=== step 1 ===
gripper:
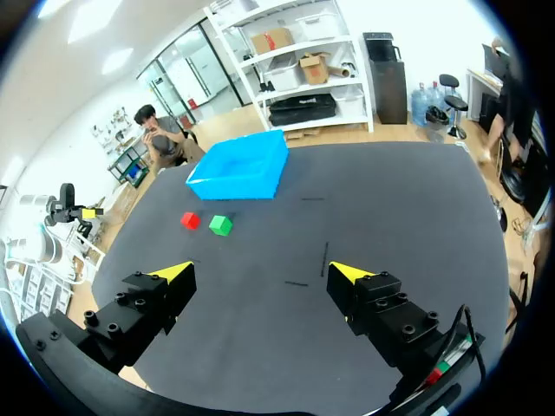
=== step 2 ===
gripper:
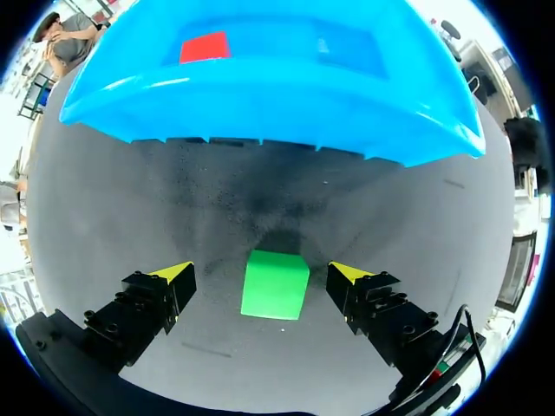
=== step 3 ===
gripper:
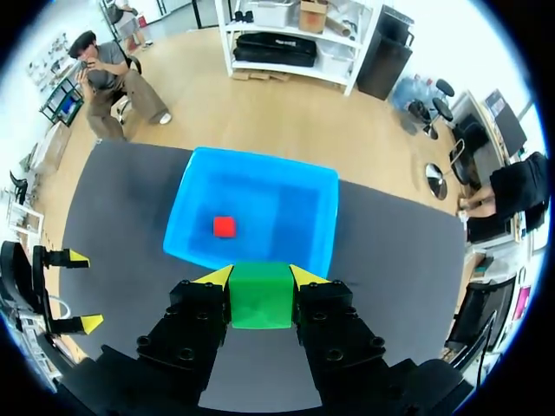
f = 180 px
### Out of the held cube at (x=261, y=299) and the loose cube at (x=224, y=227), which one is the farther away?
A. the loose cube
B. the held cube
A.

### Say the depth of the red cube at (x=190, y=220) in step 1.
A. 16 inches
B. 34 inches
A.

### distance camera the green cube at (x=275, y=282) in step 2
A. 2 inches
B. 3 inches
B.

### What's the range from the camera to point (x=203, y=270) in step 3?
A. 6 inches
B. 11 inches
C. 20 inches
B.

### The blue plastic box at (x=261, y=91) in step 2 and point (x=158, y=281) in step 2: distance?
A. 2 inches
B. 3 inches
B.

